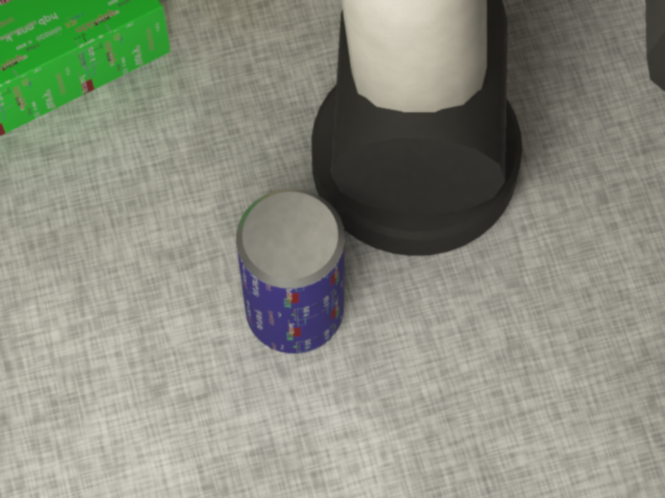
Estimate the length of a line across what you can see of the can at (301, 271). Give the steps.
Actual size: about 6.3 cm
Endpoints: (240, 271), (343, 271)
Apparent size = 343 - 240 = 103 px
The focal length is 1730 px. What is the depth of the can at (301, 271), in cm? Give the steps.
Distance from the camera = focal length * actual size / apparent size = 1730 * 6.3 / 103 = 105.8 cm
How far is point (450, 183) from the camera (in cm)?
109.3
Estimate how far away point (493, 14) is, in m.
1.100
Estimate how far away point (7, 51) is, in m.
1.169
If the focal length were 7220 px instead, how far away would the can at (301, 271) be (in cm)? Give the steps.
Distance from the camera = focal length * actual size / apparent size = 7220 * 6.3 / 103 = 441.6 cm
